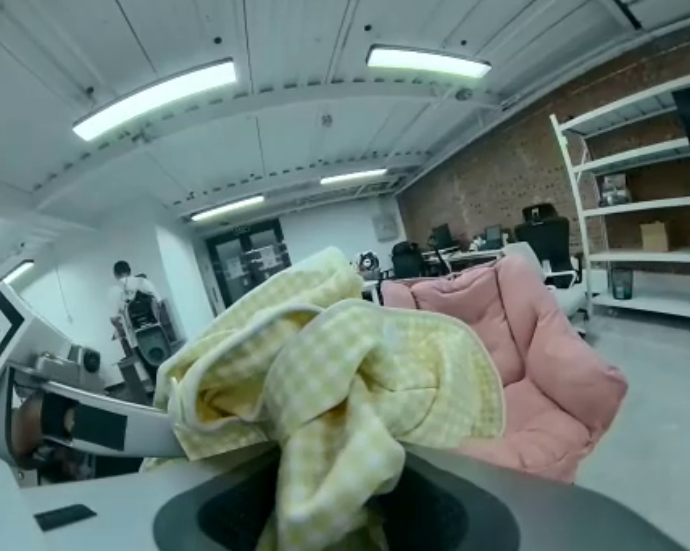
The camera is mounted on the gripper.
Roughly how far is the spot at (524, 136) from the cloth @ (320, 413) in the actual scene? Around 4.16 metres.
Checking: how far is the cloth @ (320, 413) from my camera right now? Around 0.08 metres.
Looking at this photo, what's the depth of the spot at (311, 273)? Around 0.13 metres.
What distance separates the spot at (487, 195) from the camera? Around 3.72 metres.
